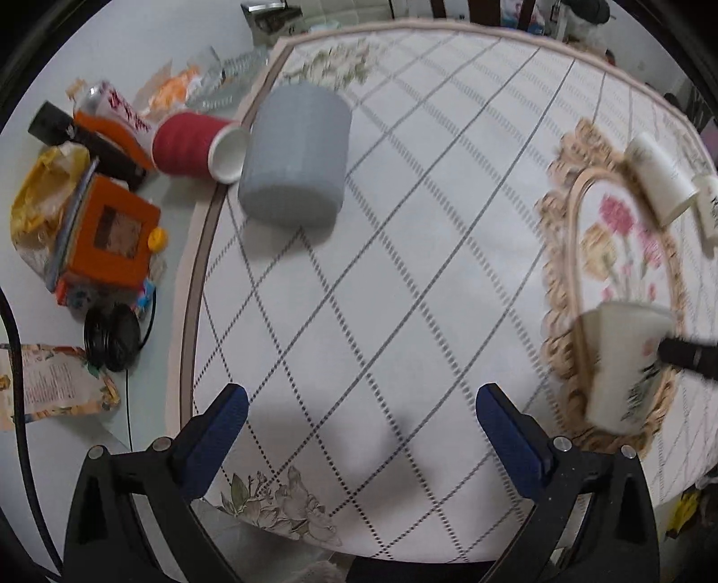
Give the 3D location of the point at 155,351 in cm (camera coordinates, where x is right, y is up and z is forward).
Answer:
(-23.5, -5.4, 24.9)

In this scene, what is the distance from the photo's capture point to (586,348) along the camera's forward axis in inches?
6.34

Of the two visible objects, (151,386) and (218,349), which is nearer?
(218,349)

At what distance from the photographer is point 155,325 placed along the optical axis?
25.5 cm

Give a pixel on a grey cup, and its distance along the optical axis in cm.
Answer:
[296,157], 15.6 cm

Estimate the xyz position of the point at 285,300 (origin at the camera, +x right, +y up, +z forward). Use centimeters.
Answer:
(-6.1, 0.3, 21.7)

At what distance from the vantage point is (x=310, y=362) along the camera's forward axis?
0.204 m

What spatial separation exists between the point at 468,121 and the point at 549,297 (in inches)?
7.20

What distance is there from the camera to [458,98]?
219mm

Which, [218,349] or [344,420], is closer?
[344,420]

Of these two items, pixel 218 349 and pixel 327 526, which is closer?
pixel 327 526

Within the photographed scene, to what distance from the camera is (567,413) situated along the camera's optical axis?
156 millimetres

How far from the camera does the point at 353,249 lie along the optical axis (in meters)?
0.212

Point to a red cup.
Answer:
(198,146)

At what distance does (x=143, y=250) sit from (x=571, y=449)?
1.338 ft

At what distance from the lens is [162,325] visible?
25.2 centimetres

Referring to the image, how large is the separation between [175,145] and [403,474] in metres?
0.367

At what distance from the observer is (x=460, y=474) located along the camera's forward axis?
16.7 cm

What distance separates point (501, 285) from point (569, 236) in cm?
8.3
